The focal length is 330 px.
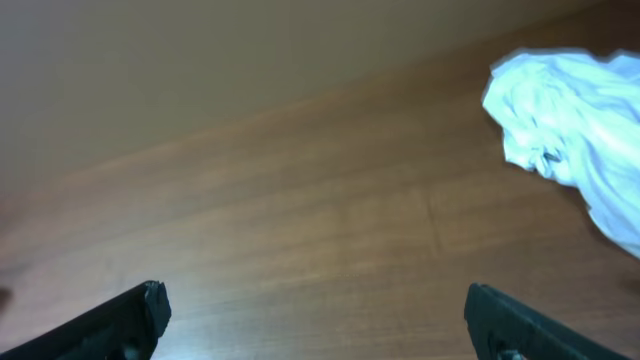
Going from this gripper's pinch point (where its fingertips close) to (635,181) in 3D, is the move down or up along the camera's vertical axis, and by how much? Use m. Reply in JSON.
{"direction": "up", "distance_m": 0.032}

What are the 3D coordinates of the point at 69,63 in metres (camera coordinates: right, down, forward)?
(-0.423, -0.197, 0.548)

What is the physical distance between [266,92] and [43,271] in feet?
1.594

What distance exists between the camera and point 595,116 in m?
0.368

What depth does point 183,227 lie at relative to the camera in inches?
19.61

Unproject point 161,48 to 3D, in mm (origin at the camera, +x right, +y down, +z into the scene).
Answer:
(-261, -219, 541)

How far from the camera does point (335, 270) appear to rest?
1.221 feet

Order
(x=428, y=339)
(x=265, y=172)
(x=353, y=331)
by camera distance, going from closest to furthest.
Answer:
(x=428, y=339), (x=353, y=331), (x=265, y=172)

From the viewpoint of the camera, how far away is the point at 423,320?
1.012 feet

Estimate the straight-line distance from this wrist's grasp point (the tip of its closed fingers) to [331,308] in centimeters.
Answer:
27.0

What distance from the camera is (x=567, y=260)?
1.000ft

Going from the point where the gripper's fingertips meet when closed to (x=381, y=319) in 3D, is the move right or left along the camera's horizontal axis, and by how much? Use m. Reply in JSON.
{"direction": "right", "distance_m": 0.064}

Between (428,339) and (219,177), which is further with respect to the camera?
(219,177)

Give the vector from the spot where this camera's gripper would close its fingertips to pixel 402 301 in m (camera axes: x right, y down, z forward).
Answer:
(0.087, 0.089, 0.232)

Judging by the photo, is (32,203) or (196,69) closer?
(196,69)

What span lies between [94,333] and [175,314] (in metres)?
0.381

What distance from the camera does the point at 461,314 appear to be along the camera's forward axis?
0.991 ft

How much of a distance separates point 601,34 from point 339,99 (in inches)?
16.46

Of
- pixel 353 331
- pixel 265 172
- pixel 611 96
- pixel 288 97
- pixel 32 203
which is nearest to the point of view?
pixel 353 331

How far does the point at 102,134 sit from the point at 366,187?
0.563m

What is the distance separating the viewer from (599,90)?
39.3 centimetres

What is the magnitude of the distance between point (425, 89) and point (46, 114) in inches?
27.76

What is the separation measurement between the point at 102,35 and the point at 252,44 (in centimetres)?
23.8

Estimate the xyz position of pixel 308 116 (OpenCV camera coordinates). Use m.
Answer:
(-0.015, -0.113, 0.589)

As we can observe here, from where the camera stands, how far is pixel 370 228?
394 mm

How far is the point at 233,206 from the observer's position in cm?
49.4

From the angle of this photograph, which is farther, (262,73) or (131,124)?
(131,124)
